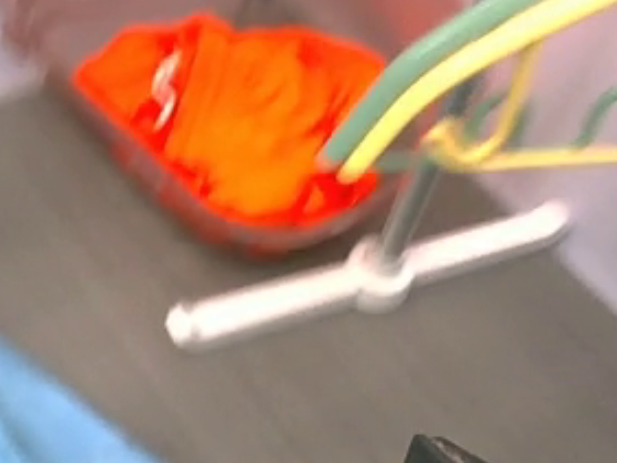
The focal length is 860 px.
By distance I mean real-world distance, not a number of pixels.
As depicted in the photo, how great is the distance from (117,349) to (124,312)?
0.036m

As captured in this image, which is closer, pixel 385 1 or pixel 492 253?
pixel 492 253

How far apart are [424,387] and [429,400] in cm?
1.2

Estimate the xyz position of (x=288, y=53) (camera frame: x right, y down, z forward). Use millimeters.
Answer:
(-21, -163, 831)

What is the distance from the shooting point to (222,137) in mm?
762

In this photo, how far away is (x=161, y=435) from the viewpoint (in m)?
0.622

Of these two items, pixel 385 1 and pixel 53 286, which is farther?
pixel 385 1

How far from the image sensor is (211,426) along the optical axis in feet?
2.084

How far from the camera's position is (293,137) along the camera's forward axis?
78.5 centimetres

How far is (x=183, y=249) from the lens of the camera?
73.9cm

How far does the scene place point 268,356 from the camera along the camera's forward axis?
685 millimetres

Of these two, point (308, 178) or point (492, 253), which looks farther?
point (492, 253)

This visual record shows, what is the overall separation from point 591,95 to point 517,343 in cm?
20.7

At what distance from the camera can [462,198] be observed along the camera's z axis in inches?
32.90

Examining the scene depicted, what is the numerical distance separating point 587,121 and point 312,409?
320mm

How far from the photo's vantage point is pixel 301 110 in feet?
2.643

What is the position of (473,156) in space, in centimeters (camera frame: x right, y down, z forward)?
(6.1, -2.7, 34.6)

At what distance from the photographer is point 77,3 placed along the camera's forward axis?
0.852m

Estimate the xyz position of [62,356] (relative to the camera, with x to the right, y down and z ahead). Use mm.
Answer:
(-192, 97, 650)

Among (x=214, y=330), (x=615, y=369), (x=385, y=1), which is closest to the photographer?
(x=214, y=330)

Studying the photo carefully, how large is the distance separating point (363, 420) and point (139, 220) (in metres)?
0.261

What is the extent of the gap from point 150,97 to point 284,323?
0.823 ft

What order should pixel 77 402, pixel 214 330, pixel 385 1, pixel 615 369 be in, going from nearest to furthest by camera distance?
pixel 77 402, pixel 214 330, pixel 615 369, pixel 385 1
